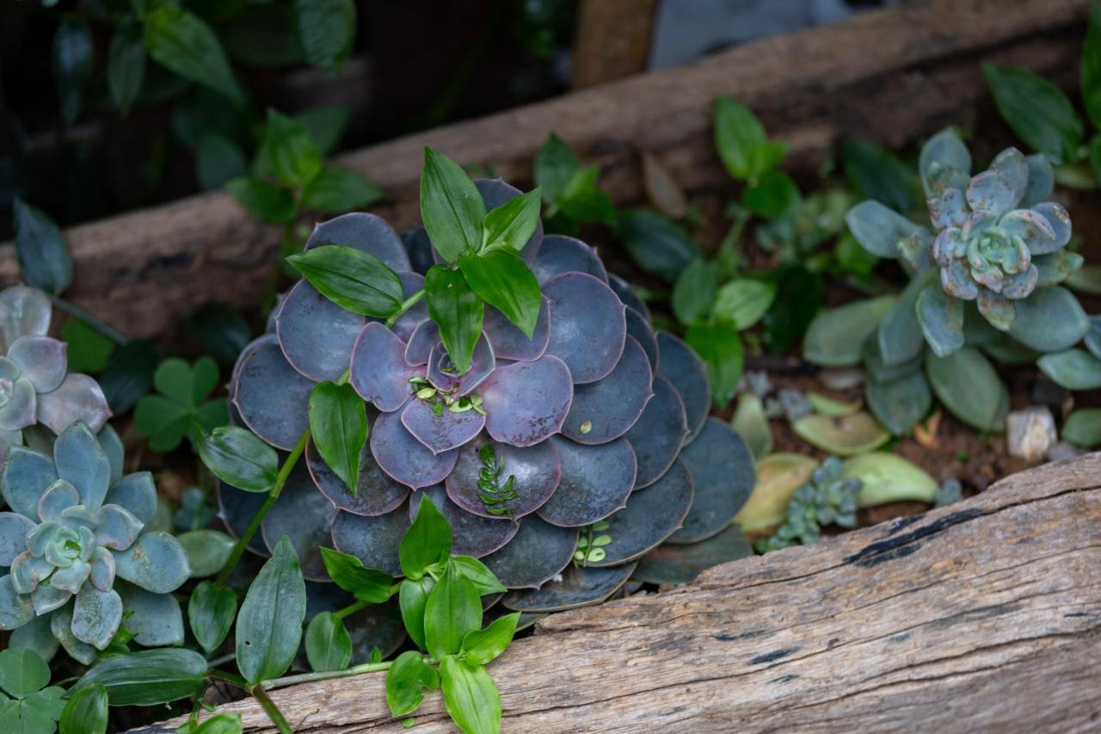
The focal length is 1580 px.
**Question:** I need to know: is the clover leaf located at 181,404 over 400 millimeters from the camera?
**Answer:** yes

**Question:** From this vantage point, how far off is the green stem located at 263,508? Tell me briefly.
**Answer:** I'd estimate 443 millimeters.

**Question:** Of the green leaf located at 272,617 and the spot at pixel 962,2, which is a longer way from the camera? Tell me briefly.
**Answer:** It's the spot at pixel 962,2.

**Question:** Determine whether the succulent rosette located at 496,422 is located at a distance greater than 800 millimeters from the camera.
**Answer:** no

